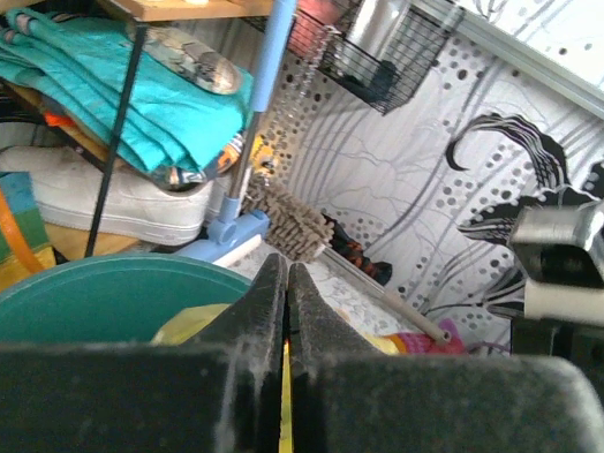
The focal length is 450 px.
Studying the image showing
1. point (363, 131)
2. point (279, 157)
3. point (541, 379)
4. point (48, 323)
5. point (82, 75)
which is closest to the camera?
point (541, 379)

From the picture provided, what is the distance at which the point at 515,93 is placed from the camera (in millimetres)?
693

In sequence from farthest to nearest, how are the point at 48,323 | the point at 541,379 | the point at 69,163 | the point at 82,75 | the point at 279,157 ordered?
the point at 279,157, the point at 69,163, the point at 82,75, the point at 48,323, the point at 541,379

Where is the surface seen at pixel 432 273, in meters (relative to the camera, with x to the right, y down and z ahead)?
(0.254, 0.092, 0.876)

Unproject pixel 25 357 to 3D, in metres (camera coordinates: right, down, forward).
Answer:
(-0.021, 0.010, 0.034)

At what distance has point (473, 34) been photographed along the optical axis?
0.672 metres

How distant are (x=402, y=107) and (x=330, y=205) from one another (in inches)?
9.89

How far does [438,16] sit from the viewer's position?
0.675 meters

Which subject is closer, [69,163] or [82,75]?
[82,75]

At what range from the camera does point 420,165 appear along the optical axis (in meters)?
0.812

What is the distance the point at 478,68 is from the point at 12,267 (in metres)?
0.713

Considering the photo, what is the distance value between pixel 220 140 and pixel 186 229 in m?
0.179

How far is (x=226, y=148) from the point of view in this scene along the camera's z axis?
1.785 ft

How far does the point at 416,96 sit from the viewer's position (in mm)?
769

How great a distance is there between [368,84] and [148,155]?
1.126 feet

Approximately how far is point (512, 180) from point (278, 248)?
0.411m

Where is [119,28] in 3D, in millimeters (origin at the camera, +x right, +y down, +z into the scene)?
(-233, -253, 559)

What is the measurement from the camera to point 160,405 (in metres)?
0.032

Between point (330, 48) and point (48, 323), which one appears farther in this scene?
point (330, 48)

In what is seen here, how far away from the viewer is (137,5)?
14.54 inches

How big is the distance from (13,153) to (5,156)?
10 millimetres

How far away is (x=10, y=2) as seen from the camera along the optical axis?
0.479 metres

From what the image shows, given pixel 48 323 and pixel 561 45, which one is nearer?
pixel 48 323
